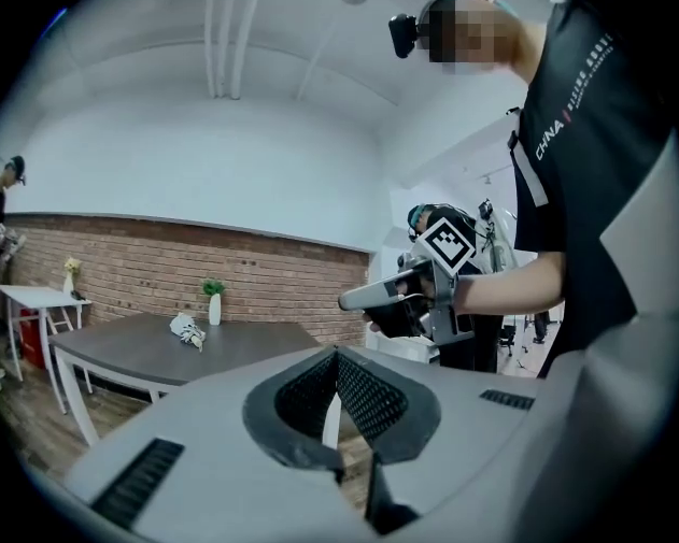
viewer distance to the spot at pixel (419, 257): 20.1 cm
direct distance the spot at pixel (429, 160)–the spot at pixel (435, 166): 10.3 cm
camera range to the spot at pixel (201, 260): 97.7 cm
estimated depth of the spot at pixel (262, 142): 111.4 cm
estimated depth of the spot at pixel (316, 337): 134.6 cm
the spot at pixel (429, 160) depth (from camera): 117.8 cm
